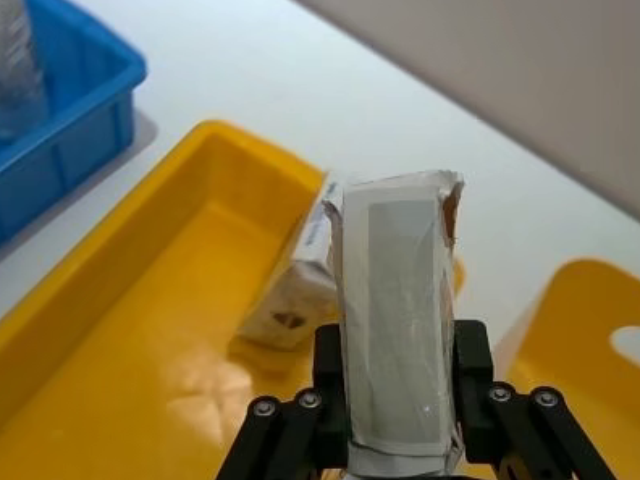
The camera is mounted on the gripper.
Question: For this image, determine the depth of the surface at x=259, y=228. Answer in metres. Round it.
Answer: 0.42 metres

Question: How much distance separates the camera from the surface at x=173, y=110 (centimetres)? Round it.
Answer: 47 centimetres

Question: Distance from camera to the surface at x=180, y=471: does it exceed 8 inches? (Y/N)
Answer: Y

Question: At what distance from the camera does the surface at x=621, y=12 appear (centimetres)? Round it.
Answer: 41 centimetres

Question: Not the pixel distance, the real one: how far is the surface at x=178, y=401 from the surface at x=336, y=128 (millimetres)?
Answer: 234 millimetres

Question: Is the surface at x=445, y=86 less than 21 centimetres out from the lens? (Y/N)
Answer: N

